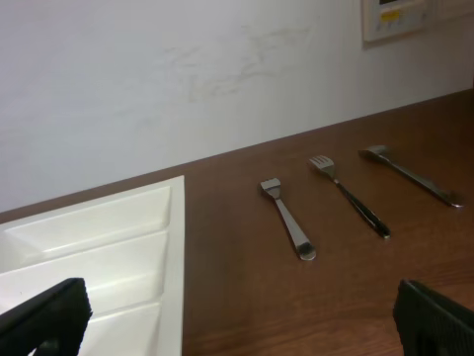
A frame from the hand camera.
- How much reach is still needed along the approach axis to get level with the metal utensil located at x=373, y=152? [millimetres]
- 385 millimetres.
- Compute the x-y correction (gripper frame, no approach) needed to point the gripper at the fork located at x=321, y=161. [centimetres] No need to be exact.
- Right: 13 centimetres, down: 12 centimetres.
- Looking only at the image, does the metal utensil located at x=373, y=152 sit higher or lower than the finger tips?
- Higher.
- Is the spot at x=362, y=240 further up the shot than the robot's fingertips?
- Yes.
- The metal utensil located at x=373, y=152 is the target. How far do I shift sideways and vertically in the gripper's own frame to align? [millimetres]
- Right: 202 millimetres, down: 96 millimetres.
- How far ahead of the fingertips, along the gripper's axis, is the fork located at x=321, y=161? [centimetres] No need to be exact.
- 40 centimetres.
